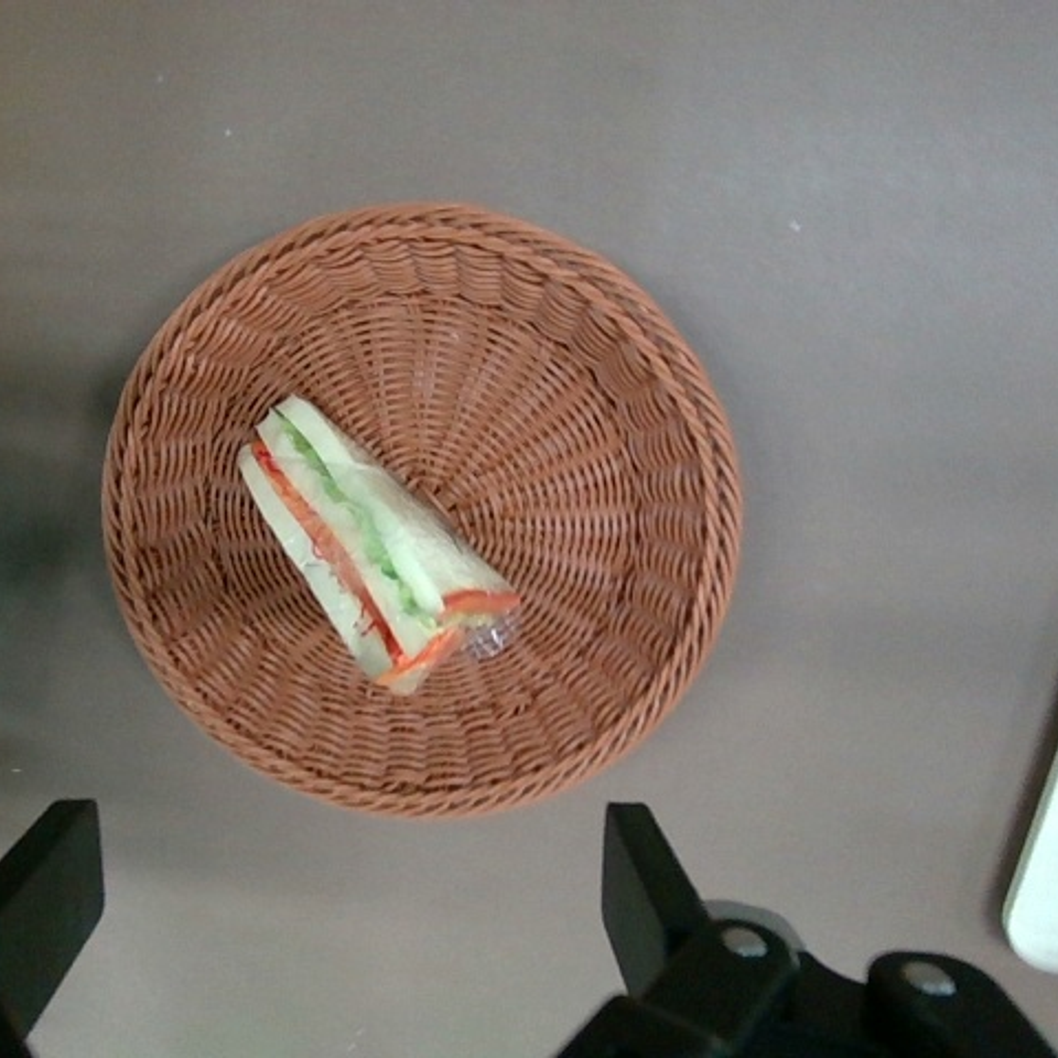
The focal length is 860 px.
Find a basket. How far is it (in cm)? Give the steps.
Position in the image: (638, 419)
Edges: (106, 556), (737, 466)
Apparent span = √((737 − 106)² + (556 − 466)²) = 637 px
Real span ≈ 29.1 cm
Depth = focal length × real span / apparent span = 860 × 29.1 / 637 = 39.3 cm
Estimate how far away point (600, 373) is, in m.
0.400
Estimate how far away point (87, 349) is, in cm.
43.1
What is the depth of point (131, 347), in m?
0.430
